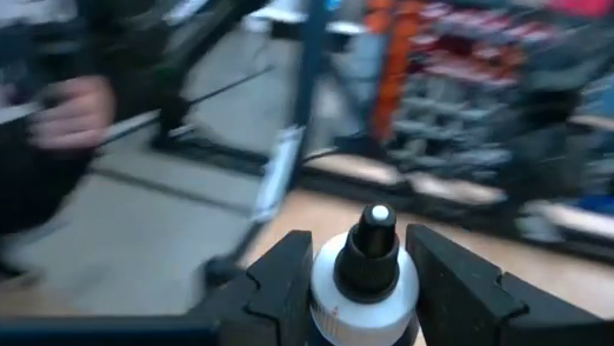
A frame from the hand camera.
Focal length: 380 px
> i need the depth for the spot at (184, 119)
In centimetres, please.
Approximately 69.3 centimetres.
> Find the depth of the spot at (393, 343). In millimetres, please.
Approximately 95 millimetres.
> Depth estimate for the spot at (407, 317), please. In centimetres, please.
Approximately 8.9 centimetres.
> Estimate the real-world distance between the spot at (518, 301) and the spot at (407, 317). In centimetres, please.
Approximately 3.2 centimetres.
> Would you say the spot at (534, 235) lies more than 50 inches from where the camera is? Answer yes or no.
No.
